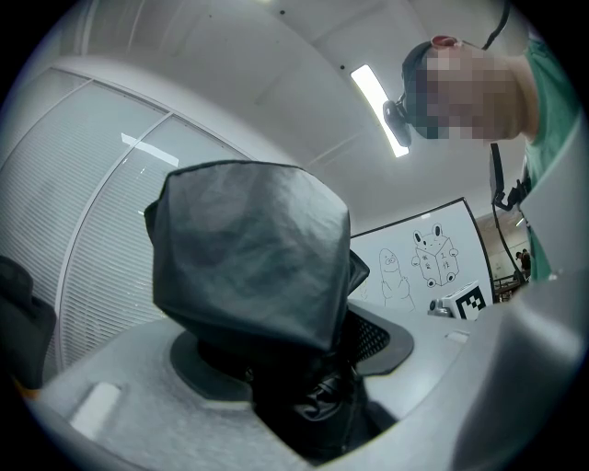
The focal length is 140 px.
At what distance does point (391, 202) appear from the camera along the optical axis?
7.298ft

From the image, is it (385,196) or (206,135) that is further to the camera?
(385,196)

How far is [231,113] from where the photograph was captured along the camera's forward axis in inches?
46.93

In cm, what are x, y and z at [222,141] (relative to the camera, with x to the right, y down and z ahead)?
(-63.7, -82.9, 102.4)

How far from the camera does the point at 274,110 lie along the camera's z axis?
1589 mm

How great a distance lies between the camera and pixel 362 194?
8.194 ft

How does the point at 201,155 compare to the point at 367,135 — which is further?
the point at 367,135

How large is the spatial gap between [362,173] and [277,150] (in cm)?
148.8

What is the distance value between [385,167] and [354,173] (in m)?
0.53

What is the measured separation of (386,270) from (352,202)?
7.336 ft

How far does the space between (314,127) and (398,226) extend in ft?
6.10

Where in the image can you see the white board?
[455, 230]

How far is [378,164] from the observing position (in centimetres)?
194.5

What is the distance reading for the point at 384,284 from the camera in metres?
0.76

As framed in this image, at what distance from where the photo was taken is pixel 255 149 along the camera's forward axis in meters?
1.32

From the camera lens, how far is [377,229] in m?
0.93

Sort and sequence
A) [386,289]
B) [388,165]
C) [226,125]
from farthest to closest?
1. [388,165]
2. [226,125]
3. [386,289]

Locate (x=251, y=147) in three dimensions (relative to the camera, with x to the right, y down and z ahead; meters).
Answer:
(-0.439, -0.905, 1.287)
